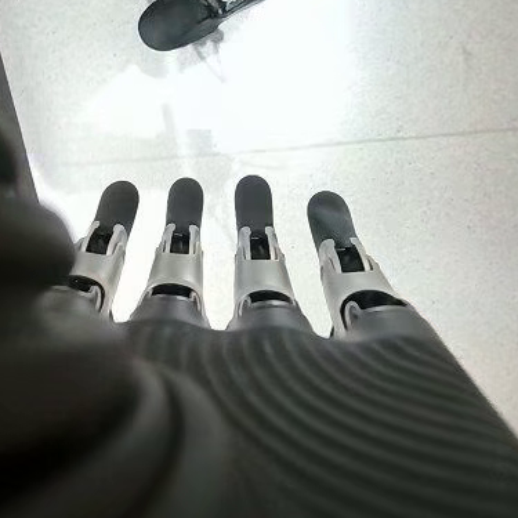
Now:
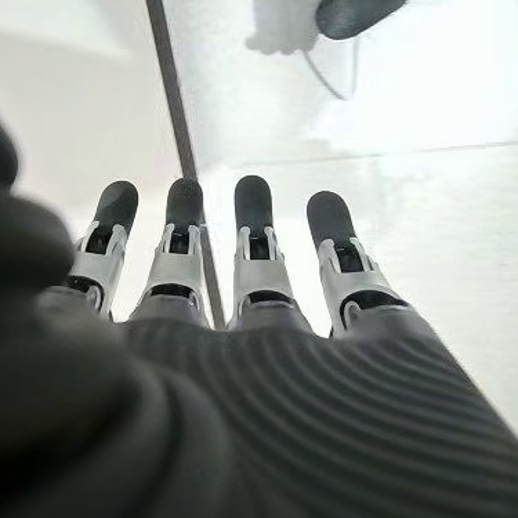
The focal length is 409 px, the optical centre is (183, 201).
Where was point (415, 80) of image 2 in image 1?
[224, 91]
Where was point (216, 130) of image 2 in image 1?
[51, 129]
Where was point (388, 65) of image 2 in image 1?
[202, 77]
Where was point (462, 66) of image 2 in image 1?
[259, 82]
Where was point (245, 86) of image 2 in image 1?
[77, 87]
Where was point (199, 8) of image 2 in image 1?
[26, 7]
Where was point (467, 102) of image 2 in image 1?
[265, 112]
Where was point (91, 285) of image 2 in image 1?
on the gripper
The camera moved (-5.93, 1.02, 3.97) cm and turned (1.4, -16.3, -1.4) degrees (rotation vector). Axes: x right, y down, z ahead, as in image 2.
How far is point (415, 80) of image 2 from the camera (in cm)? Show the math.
In image 1: (224, 91)
Lens distortion: small
Without the rotation = (224, 91) rotated by (-1.4, 16.3, 1.4) degrees = (351, 97)
Parallax in x = 351 − 415 = -64 px
Pixels from centre = 351 − 183 = 168 px
Depth = (focal length × move right − pixels from centre × move ahead) ÷ parallax = (409 × (-5.93) − 168 × 3.97) ÷ (-64) = (-2425.37 − 666.96) ÷ (-64) = -3092.33 ÷ (-64) = 48.3 cm
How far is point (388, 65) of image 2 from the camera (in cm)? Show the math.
In image 1: (202, 77)
Lens distortion: small
Without the rotation = (202, 77) rotated by (-1.4, 16.3, 1.4) degrees = (326, 83)
Parallax in x = 326 − 388 = -62 px
Pixels from centre = 326 − 183 = 143 px
Depth = (focal length × move right − pixels from centre × move ahead) ÷ parallax = (409 × (-5.93) − 143 × 3.97) ÷ (-62) = (-2425.37 − 567.71) ÷ (-62) = -2993.08 ÷ (-62) = 48.3 cm
